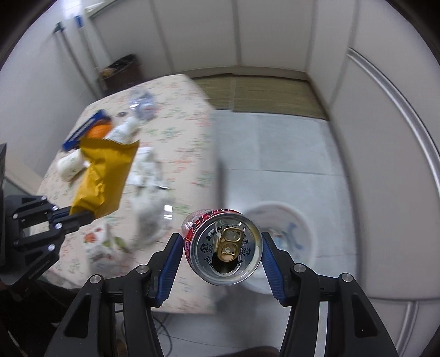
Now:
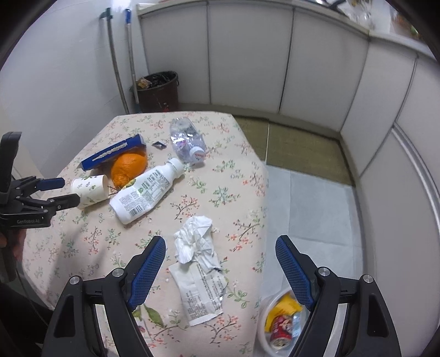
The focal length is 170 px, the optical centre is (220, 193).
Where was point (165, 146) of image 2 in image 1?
[126, 113]
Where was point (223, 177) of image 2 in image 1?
[170, 120]
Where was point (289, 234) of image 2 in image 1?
[261, 169]
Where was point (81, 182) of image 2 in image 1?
[63, 159]
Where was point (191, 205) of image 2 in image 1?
hidden
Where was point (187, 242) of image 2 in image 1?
[135, 171]
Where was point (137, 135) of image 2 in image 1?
[101, 110]
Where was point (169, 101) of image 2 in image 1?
[134, 80]
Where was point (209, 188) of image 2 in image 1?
[159, 131]
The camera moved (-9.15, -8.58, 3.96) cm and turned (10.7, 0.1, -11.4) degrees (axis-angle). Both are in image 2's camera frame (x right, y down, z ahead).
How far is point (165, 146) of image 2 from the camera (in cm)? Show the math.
Match in image 1: (126, 113)
Lens distortion: too large to triangulate
Depth ≈ 39.5 cm
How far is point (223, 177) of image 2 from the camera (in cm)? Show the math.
Match in image 1: (170, 120)
Lens distortion: too large to triangulate
Depth ≈ 33.9 cm
